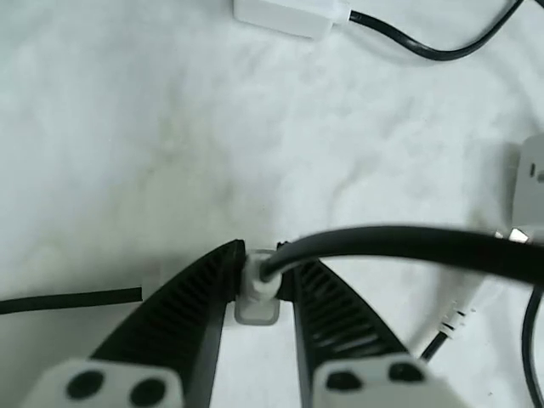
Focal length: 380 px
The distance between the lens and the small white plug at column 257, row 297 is 12cm.
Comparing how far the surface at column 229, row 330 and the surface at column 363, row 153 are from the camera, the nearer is the surface at column 229, row 330.
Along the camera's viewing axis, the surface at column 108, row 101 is 18cm out.
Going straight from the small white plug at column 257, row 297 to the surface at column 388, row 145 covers 11cm.
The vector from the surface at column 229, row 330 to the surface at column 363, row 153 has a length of 10cm.
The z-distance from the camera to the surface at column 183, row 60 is 19cm.
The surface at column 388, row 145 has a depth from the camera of 19cm.
